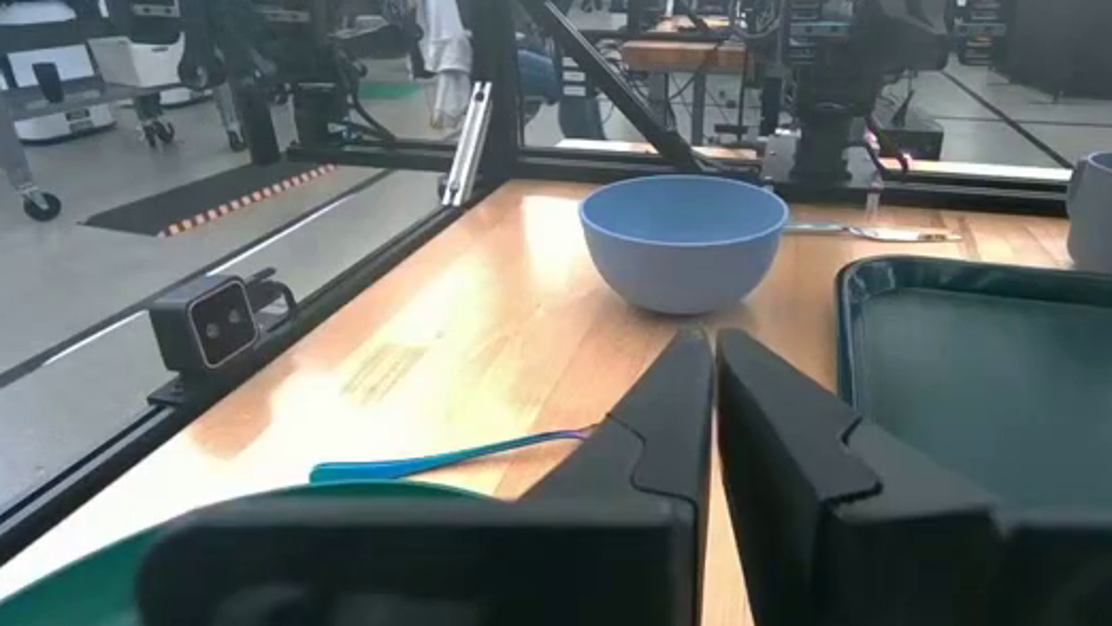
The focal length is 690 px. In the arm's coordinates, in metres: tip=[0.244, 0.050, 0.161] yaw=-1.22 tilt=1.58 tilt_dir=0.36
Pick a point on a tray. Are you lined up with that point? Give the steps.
Tray: pixel (1072, 369)
Where the gripper would land if lowered vertically: below the picture
Gap right in the picture ≈ 0.256 m
Gap up in the picture ≈ 0.280 m
Picture right, in the arm's axes = (cos(yaw), sin(yaw)) = (cos(-1.22), sin(-1.22)) = (0.344, -0.939)
Picture up, in the arm's axes = (-sin(yaw), cos(yaw)) = (0.939, 0.344)
Move = gap right × picture right + gap up × picture up = 0.256 × (0.344, -0.939) + 0.280 × (0.939, 0.344) = (0.351, -0.144) m
Goal = tip + move = (0.244, 0.050) + (0.351, -0.144) = (0.595, -0.094) m
Length of the move = √(0.351² + (-0.144)²) = 0.379 m
Lined up (within 0.02 m)? 0.379 ≥ 0.02, so no
